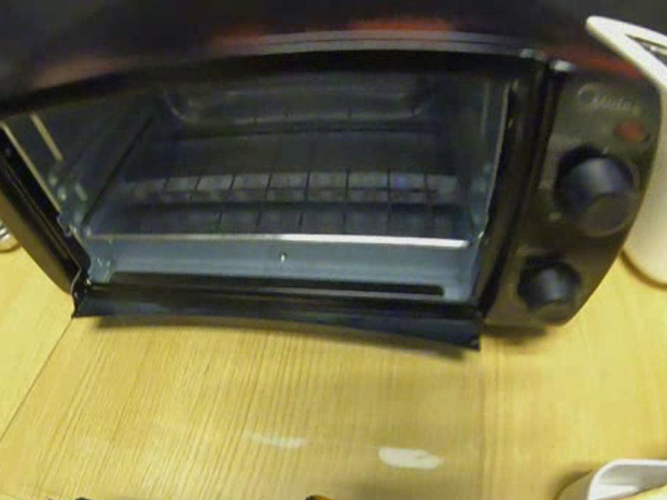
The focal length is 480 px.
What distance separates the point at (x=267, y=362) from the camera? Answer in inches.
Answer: About 11 inches.
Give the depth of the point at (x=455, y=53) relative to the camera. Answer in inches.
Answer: About 7 inches.
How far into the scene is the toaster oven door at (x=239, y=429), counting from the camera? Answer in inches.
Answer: About 10 inches.
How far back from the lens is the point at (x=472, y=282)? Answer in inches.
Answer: About 11 inches.
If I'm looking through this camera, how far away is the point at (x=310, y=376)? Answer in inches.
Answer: About 11 inches.
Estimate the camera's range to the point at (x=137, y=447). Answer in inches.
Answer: About 10 inches.
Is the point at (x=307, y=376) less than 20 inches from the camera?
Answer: Yes.
